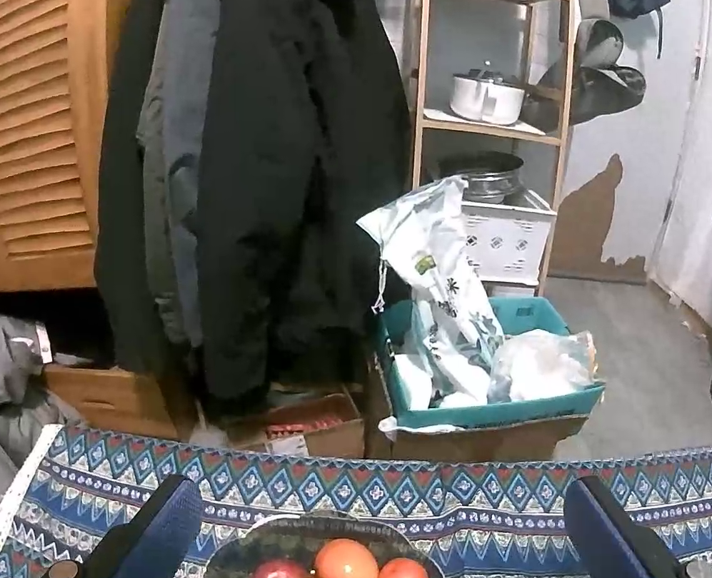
depth to the spot at (68, 257): 69.4 cm
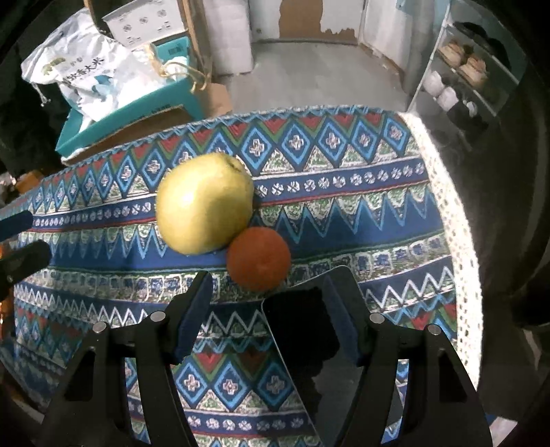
depth to the spot at (410, 122): 18.0 cm
